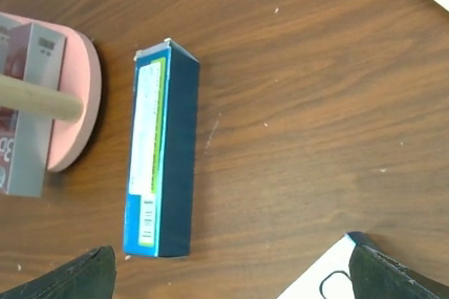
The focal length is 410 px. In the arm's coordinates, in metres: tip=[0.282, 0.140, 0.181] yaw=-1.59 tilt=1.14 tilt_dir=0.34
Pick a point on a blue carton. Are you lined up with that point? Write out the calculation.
Blue carton: pixel (159, 187)
Spot straight below the gripper: (381, 258)
Gap right in the image ≈ -0.173 m
Gap up in the image ≈ 0.061 m
Image right, in the arm's axes = (cos(yaw), sin(yaw)) = (cos(-1.59), sin(-1.59)) = (-0.019, -1.000)
Image up, in the arm's axes = (-sin(yaw), cos(yaw)) = (1.000, -0.019)
Move = gap right × image right + gap up × image up = -0.173 × (-0.019, -1.000) + 0.061 × (1.000, -0.019) = (0.064, 0.172) m
Goal = tip + move = (0.282, 0.140) + (0.064, 0.172) = (0.346, 0.312) m
Length of the move = √(0.064² + 0.172²) = 0.184 m
Lined up (within 0.02 m)? 0.184 ≥ 0.02, so no
